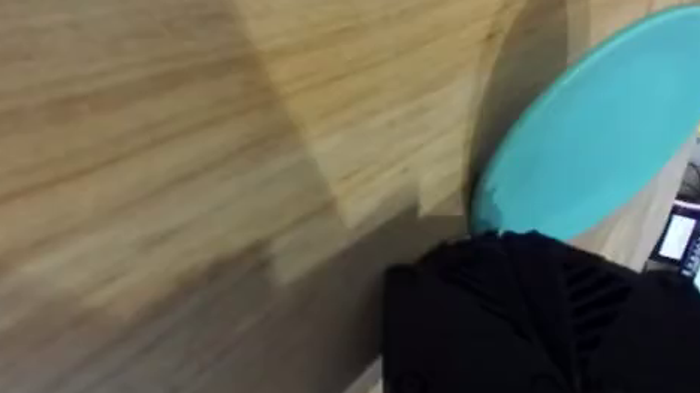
Estimate the camera's range to point 545,3.
1. 1.343 metres
2. 0.185 metres
3. 0.694 metres
4. 0.359 metres
2.
What is the depth value of point 213,127?
1. 0.013 metres
2. 0.091 metres
3. 0.025 metres
4. 0.047 metres
2.
Quick sanity check: point 199,51 more than 0.2 metres out from the camera?
1. No
2. Yes
1.
What's the range from the camera to point 222,32?
1. 0.061 metres
2. 0.086 metres
2.
